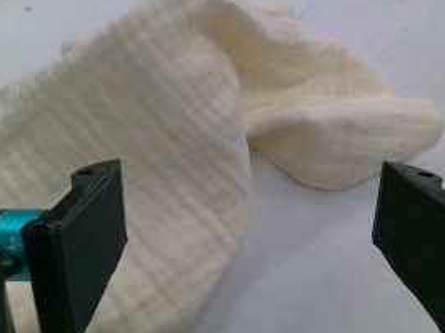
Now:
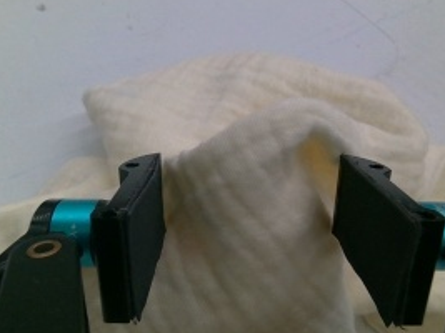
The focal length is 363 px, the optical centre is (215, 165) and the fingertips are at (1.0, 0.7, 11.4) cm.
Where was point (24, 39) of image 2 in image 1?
[17, 30]
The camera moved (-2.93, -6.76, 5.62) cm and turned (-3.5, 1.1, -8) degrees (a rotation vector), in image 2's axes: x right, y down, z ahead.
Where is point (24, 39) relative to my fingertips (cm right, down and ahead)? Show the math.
Same point in image 1: (17, 30)
Lens distortion: small
Corrected for the turn = (17, 30) rotated by (3.5, -1.1, 8) degrees = (25, -25)
Disparity in y = -25 - 39 = -64 px
Pixels from centre = -25 - 165 = -190 px
Depth = (focal length * move down - pixels from centre * move ahead) / disparity = (363 * (-6.76) - (-190) * 5.62) / (-64) = (-2453.88 - (-1067.8)) / (-64) = -1386.08 / (-64) = 21.7 cm
Right of the camera ~ -11.6 cm
Down from the camera ~ -7.6 cm
Offset = (right, down, depth) - fingertips = (-11.6, -7.6, 21.7) - (1.0, 0.7, 11.4) = (-12.6, -8.3, 10.3) cm
Would the fingertips close on that exact spot? no
